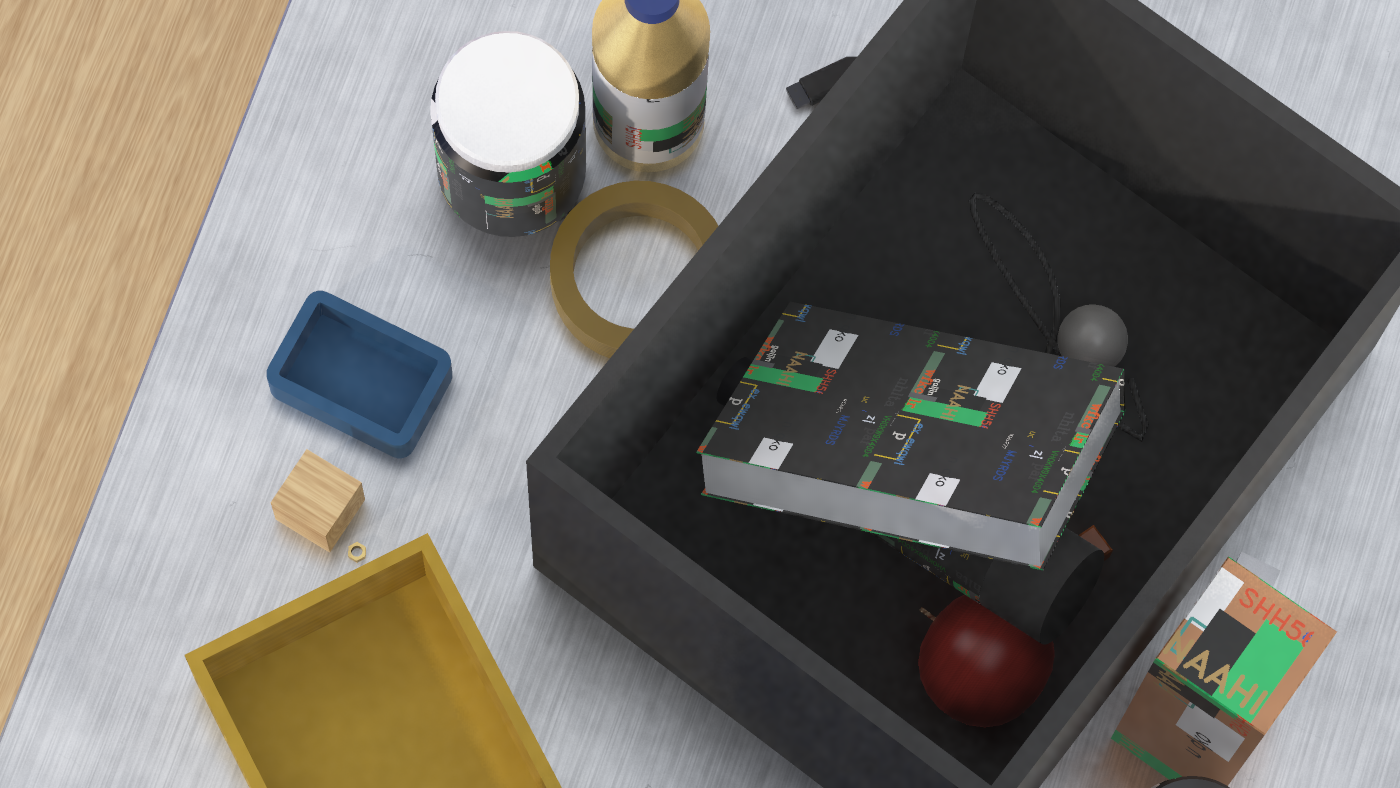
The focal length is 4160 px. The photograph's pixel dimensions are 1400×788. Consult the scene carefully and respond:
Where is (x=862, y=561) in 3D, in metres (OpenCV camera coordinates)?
(0.092, 0.094, 2.343)

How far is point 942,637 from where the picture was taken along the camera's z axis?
2.265m

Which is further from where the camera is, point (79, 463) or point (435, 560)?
point (79, 463)

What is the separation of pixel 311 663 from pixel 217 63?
1.016 metres

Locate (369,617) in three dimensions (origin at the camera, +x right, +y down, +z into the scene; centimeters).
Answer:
(-18.5, 12.5, 232.8)

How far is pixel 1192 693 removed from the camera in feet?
7.023

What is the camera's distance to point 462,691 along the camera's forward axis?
2.317 m

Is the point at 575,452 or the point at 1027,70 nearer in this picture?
the point at 575,452

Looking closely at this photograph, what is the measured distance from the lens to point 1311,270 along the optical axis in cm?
232.8

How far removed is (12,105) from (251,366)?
919 mm

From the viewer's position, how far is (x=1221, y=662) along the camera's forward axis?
213.1cm

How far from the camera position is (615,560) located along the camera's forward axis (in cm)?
218.4

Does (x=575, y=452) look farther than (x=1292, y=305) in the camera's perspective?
No

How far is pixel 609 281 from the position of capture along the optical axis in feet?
7.844

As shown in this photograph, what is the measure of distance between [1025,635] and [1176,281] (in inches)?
10.13

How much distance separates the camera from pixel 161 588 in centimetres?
233.3

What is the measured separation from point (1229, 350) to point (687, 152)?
33.2cm
